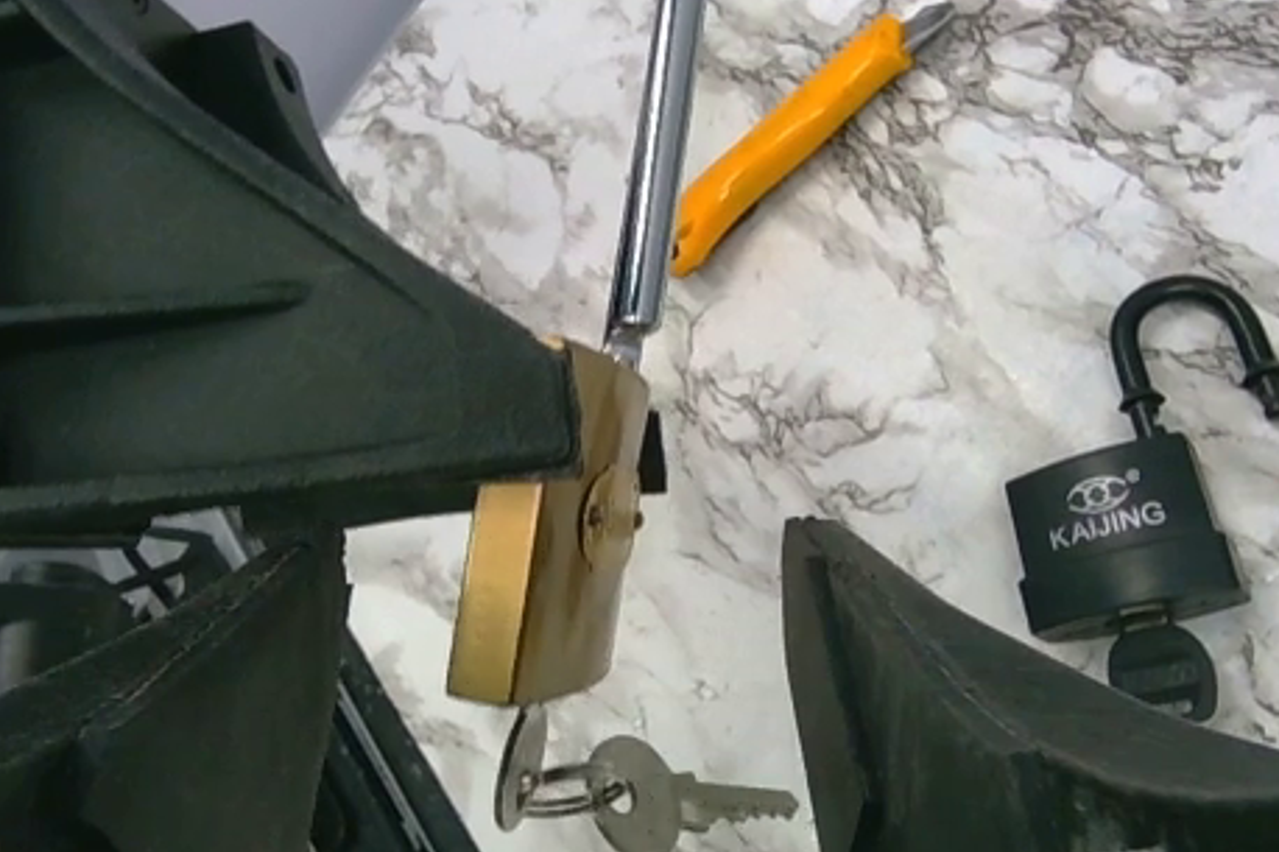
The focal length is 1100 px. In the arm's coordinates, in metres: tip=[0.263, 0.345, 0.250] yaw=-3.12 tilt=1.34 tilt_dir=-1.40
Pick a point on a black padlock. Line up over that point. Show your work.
Black padlock: pixel (1121, 546)
Spot straight below the gripper: (568, 545)
Gap right in the image ≈ 0.040 m
Gap up in the image ≈ 0.043 m
Image right, in the arm's axes = (cos(yaw), sin(yaw)) = (cos(-3.12), sin(-3.12)) = (-1.000, -0.022)
Image up, in the arm's axes = (-sin(yaw), cos(yaw)) = (0.022, -1.000)
Move = gap right × image right + gap up × image up = 0.040 × (-1.000, -0.022) + 0.043 × (0.022, -1.000) = (-0.039, -0.044) m
Goal = tip + move = (0.263, 0.345) + (-0.039, -0.044) = (0.224, 0.301) m
Length of the move = √((-0.039)² + (-0.044)²) = 0.059 m
Lined up to begin with (within 0.02 m)? 0.059 ≥ 0.02, so no
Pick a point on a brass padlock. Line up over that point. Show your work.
Brass padlock: pixel (551, 546)
Spot straight below the gripper: (568, 545)
Gap right in the image ≈ 0.008 m
Gap up in the image ≈ -0.005 m
Image right, in the arm's axes = (cos(yaw), sin(yaw)) = (cos(-3.12), sin(-3.12)) = (-1.000, -0.022)
Image up, in the arm's axes = (-sin(yaw), cos(yaw)) = (0.022, -1.000)
Move = gap right × image right + gap up × image up = 0.008 × (-1.000, -0.022) + (-0.005) × (0.022, -1.000) = (-0.008, 0.005) m
Goal = tip + move = (0.263, 0.345) + (-0.008, 0.005) = (0.255, 0.350) m
Length of the move = √((-0.008)² + 0.005²) = 0.009 m
Lined up to begin with (within 0.02 m)? 0.009 < 0.02, so yes
